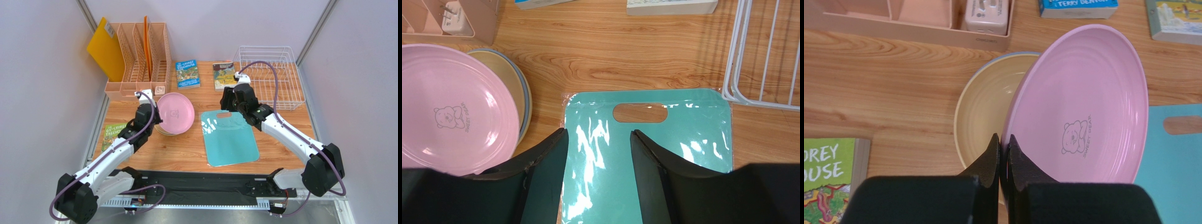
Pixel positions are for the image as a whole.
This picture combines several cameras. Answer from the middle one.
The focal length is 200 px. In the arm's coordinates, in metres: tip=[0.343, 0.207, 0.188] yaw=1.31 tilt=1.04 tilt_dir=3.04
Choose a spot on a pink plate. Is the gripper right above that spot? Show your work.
Pink plate: at (448, 108)
Going straight down, the gripper lands at: (628, 136)
Error right in the image ~ -0.230 m
Error up in the image ~ 0.040 m
Image right, in the arm's axes = (cos(yaw), sin(yaw)) = (cos(1.31), sin(1.31)) = (0.258, 0.966)
Image up, in the arm's axes = (-sin(yaw), cos(yaw)) = (-0.966, 0.258)
Move = error right * image right + error up * image up = -0.230 * (0.258, 0.966) + 0.040 * (-0.966, 0.258) = (-0.098, -0.212) m
Goal = tip + move = (0.343, 0.207) + (-0.098, -0.212) = (0.245, -0.005) m
Distance to move = sqrt((-0.098)**2 + (-0.212)**2) = 0.234 m
Lined up (within 0.02 m)? 0.234 >= 0.02, so no
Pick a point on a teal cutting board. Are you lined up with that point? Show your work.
Teal cutting board: at (609, 166)
Going straight down, the gripper lands at: (628, 136)
Error right in the image ~ -0.030 m
Error up in the image ~ -0.046 m
Image right, in the arm's axes = (cos(yaw), sin(yaw)) = (cos(1.31), sin(1.31)) = (0.258, 0.966)
Image up, in the arm's axes = (-sin(yaw), cos(yaw)) = (-0.966, 0.258)
Move = error right * image right + error up * image up = -0.030 * (0.258, 0.966) + (-0.046) * (-0.966, 0.258) = (0.037, -0.041) m
Goal = tip + move = (0.343, 0.207) + (0.037, -0.041) = (0.380, 0.166) m
Distance to move = sqrt(0.037**2 + (-0.041)**2) = 0.055 m
Lined up (within 0.02 m)? 0.055 >= 0.02, so no
